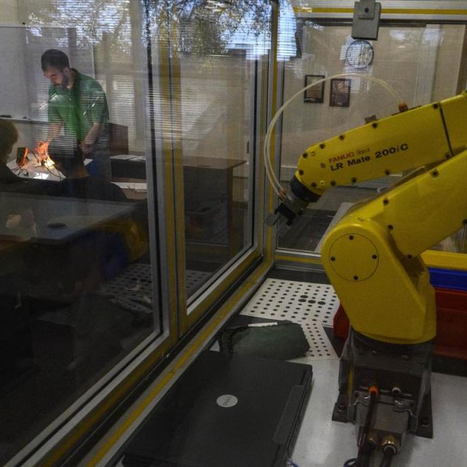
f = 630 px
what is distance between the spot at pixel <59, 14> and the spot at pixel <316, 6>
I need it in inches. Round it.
38 in.
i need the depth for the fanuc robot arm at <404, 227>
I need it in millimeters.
1230 mm.
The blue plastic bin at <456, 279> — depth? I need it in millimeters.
1651 mm.
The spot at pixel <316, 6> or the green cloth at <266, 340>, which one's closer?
The green cloth at <266, 340>.
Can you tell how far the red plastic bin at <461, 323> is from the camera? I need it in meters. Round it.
1.52 m.
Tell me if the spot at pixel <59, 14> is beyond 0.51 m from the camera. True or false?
True.
